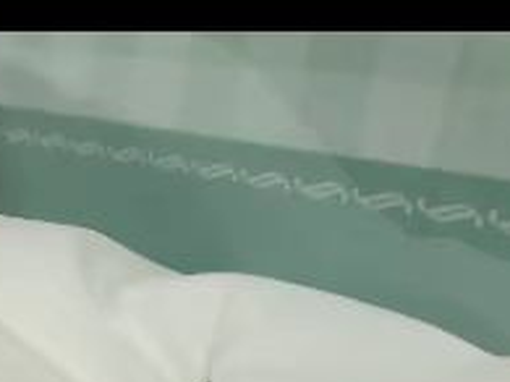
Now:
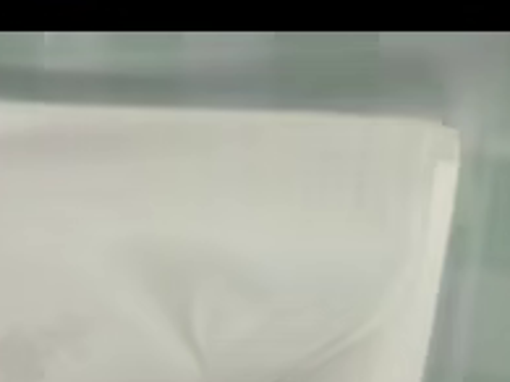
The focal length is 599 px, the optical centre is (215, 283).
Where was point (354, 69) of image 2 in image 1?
out of view
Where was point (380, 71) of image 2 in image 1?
out of view
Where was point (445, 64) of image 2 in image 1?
out of view
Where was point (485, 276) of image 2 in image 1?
out of view
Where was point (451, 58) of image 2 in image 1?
out of view
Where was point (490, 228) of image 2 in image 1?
out of view
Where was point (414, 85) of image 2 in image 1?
out of view
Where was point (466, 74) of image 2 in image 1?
out of view
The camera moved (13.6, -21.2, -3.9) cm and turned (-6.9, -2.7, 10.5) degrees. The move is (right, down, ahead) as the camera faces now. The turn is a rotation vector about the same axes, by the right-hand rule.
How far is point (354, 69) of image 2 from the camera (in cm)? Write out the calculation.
In image 1: out of view, so can't triangulate
Depth ~ 22.3 cm
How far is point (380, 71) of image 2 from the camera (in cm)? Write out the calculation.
In image 1: out of view, so can't triangulate
Depth ~ 21.9 cm
